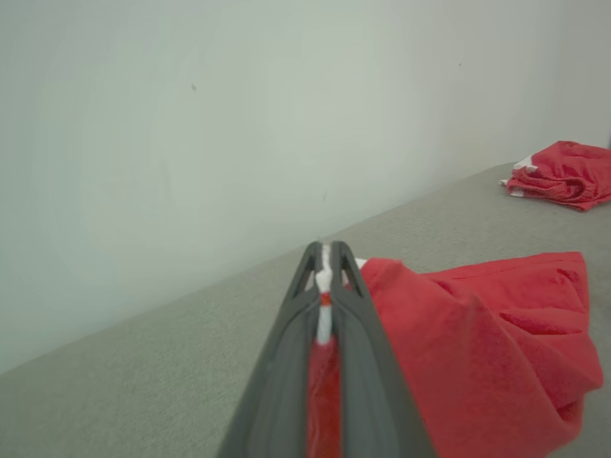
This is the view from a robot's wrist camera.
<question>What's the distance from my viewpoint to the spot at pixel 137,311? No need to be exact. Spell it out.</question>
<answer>Twenty-one inches.</answer>
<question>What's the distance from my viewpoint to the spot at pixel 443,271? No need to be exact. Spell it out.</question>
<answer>Fourteen inches.</answer>
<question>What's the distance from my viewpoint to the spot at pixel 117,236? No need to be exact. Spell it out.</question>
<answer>Nineteen inches.</answer>
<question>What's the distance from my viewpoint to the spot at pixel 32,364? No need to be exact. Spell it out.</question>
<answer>Fourteen inches.</answer>
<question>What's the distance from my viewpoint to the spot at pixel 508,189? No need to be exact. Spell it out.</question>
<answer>Nineteen inches.</answer>
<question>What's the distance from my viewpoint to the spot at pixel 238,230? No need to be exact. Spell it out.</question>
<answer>Twenty-two inches.</answer>
